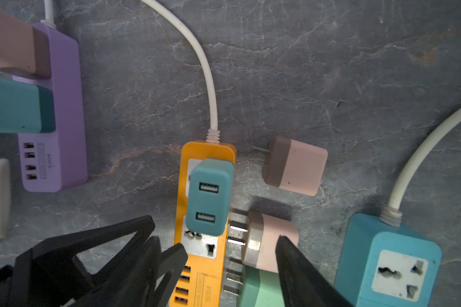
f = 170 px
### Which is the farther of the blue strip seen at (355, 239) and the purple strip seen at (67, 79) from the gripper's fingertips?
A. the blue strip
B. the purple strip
B. the purple strip

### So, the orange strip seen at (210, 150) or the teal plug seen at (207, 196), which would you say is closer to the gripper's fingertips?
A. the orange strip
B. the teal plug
B. the teal plug

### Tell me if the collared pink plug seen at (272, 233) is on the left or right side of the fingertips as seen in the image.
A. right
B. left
A. right

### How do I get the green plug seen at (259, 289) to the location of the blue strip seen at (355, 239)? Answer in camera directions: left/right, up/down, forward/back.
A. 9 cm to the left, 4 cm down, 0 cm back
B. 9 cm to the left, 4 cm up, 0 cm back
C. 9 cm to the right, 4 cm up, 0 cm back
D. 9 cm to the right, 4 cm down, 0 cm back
C. 9 cm to the right, 4 cm up, 0 cm back

